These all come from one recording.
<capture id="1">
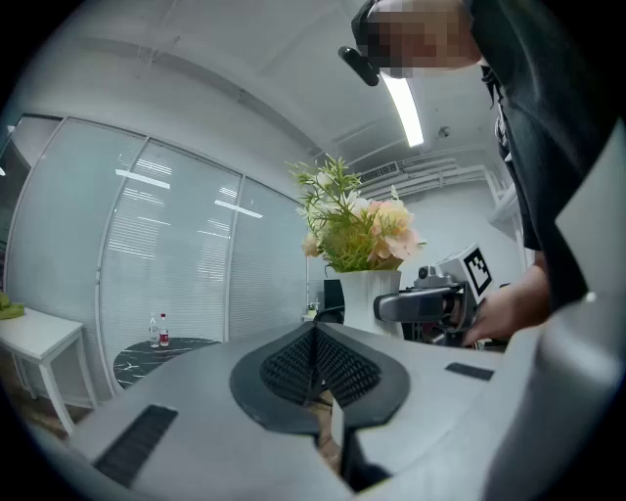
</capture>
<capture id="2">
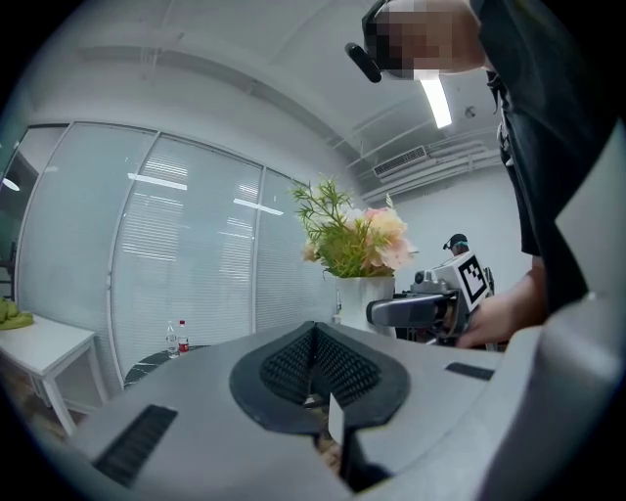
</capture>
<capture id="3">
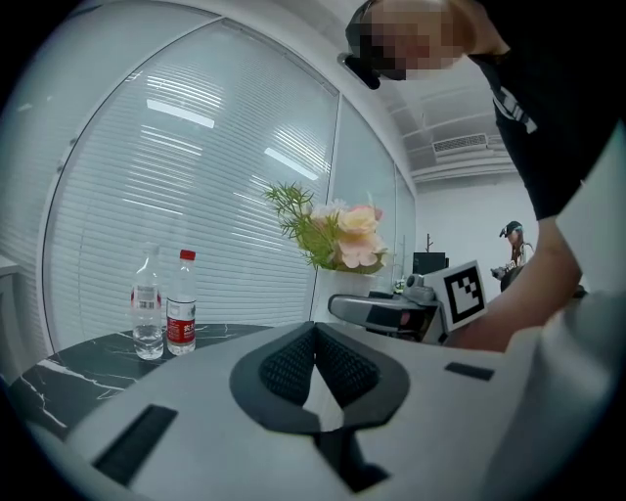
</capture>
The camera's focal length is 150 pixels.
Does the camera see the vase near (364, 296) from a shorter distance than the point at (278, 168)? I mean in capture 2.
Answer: yep
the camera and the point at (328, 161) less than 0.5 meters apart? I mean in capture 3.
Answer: nope
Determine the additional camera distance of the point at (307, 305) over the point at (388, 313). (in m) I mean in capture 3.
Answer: 0.59
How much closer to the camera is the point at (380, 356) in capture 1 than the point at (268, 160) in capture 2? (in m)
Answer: 1.40
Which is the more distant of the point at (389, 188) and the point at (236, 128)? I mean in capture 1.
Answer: point at (389, 188)
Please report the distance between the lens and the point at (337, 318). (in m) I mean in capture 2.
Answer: 1.75
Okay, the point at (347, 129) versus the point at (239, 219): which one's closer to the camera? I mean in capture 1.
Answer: point at (239, 219)
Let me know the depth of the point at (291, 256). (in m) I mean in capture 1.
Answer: 1.93
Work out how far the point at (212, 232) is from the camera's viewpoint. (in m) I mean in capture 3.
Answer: 0.45
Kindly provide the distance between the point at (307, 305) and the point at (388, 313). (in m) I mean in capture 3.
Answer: 0.64
